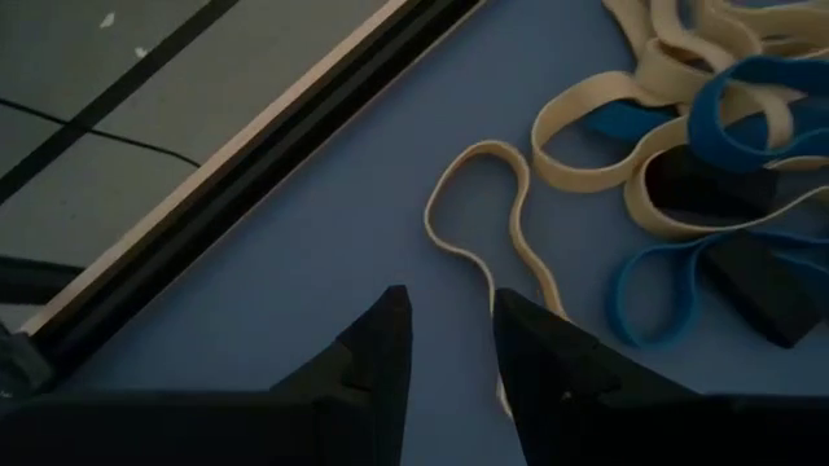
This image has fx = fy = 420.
fingertips to the short dark strip at pixel 70,337, forward component along the tool axis only?
Options: 22.4 centimetres | 13.8 centimetres | 8.6 centimetres
8.6 centimetres
How far forward must the end effector still travel before its fingertips draw even with the blue strip at pixel 784,241?
Options: 8.6 centimetres | 1.6 centimetres | 4.9 centimetres | 2.8 centimetres
8.6 centimetres
how far should the hand go to the side and up or down to be in front of the short dark strip at pixel 70,337
Options: left by 18.9 centimetres / down by 6.6 centimetres | right by 18.9 centimetres / up by 6.6 centimetres | right by 18.9 centimetres / down by 6.6 centimetres | left by 18.9 centimetres / up by 6.6 centimetres
left by 18.9 centimetres / down by 6.6 centimetres
To grab the blue strip at pixel 784,241, do I steer left or right?
Options: right | left
right
